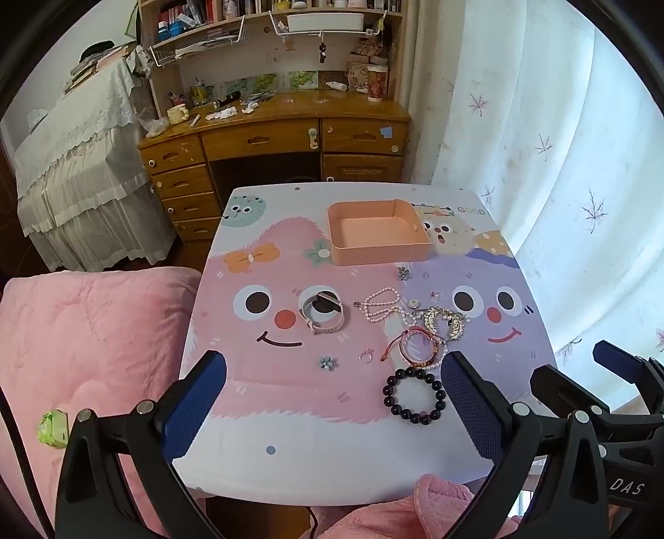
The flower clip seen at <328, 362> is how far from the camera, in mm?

That's 357 mm.

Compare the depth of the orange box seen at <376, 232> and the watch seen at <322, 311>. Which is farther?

The orange box sits farther back.

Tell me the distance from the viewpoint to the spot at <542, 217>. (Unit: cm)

Looks like 36.2 cm.

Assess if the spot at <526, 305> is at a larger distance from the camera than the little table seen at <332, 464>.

yes

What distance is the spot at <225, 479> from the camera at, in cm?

It's about 25.1 cm away.

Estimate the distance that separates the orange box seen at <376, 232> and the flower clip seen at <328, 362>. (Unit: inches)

About 10.9 in, straight-line.

